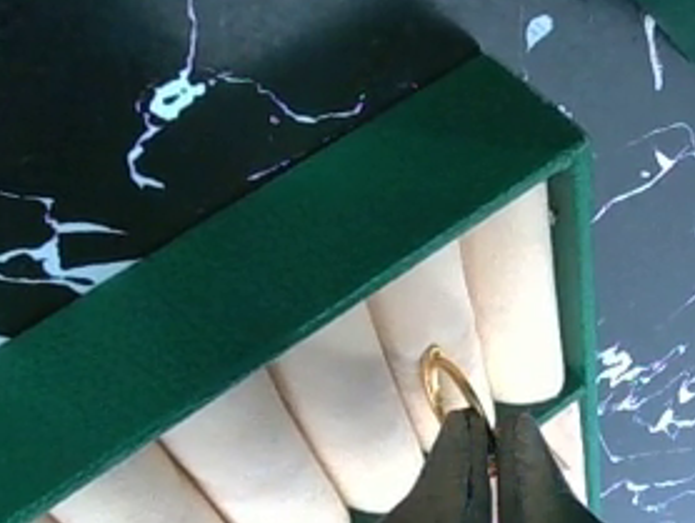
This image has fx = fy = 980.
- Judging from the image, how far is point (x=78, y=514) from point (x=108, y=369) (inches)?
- About 0.8 in.
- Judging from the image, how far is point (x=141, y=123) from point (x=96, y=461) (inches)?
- About 1.6 in.
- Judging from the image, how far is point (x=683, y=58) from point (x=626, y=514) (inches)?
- About 7.9 in.
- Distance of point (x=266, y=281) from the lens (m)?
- Maybe 0.128 m.
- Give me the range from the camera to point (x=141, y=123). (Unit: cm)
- 12.1 cm, roughly.
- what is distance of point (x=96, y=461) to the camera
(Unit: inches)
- I'd estimate 4.6 in.
